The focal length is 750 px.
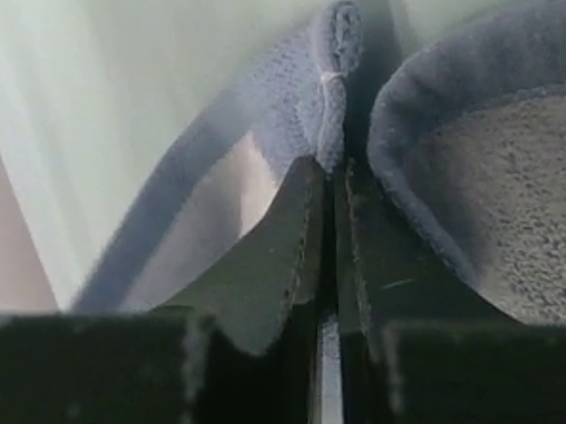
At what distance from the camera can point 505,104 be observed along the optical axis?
129mm

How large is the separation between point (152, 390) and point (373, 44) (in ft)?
0.40

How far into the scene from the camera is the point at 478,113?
0.14 metres

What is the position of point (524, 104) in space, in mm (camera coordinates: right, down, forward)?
(42, -19, 125)

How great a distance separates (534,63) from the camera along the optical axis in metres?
0.12

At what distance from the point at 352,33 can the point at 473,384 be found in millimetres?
120

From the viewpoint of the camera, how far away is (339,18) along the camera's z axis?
0.14 metres

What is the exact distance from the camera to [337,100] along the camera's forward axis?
5.85 inches

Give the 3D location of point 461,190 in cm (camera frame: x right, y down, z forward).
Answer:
(3.6, -0.5, 14.5)

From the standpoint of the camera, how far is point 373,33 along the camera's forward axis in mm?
148

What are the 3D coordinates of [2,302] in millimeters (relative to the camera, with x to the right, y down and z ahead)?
(-301, 94, 835)

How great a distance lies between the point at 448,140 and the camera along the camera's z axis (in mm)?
144

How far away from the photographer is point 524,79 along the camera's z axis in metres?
0.12

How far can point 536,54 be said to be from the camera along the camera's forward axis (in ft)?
0.38
